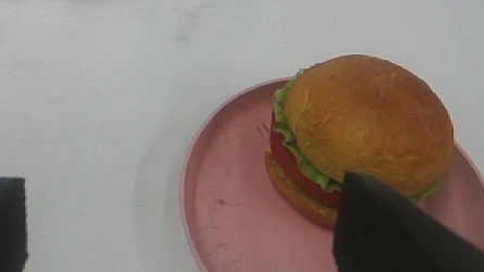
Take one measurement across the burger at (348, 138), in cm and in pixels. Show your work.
Actual span ~ 12.4 cm
Edge pixels: (265, 165), (445, 108)
Apparent span = sqrt((445 - 265)**2 + (165 - 108)**2) = 189 px
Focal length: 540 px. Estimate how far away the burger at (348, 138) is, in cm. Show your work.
Depth = focal length * actual span / apparent span = 540 * 12.4 / 189 = 35.4 cm
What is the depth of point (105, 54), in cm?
49.0
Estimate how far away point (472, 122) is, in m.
0.45
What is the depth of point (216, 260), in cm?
36.4
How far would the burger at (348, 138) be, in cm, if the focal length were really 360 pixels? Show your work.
Depth = focal length * actual span / apparent span = 360 * 12.4 / 189 = 23.6 cm
